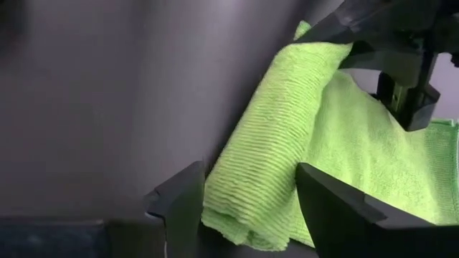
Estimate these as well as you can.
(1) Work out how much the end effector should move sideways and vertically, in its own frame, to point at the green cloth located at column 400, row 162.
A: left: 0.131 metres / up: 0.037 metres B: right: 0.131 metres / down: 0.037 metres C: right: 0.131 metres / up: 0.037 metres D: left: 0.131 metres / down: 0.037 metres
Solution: B: right: 0.131 metres / down: 0.037 metres
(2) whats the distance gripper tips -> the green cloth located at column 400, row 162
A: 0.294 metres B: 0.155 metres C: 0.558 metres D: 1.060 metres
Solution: B: 0.155 metres
